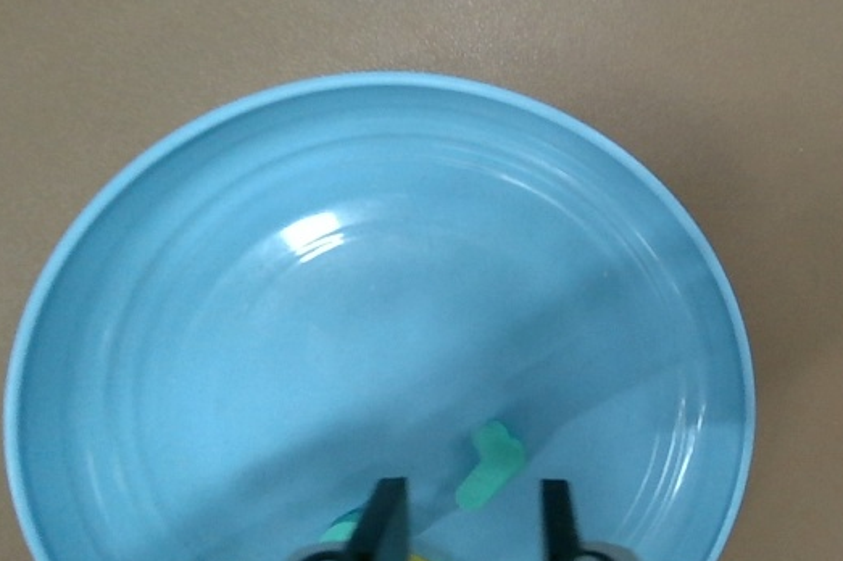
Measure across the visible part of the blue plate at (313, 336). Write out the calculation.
Actual span: about 19.1 cm
Opposite edges: (10, 365), (751, 365)
Span in the image = 751 - 10 = 741 px
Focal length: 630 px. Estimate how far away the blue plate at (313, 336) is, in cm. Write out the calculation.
Distance from the camera = focal length * actual span / span in the image = 630 * 19.1 / 741 = 16.2 cm
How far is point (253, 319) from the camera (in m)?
0.18
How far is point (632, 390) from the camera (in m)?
0.19
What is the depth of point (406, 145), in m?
0.17
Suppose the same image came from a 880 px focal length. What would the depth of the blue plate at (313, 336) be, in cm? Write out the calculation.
Distance from the camera = focal length * actual span / span in the image = 880 * 19.1 / 741 = 22.7 cm
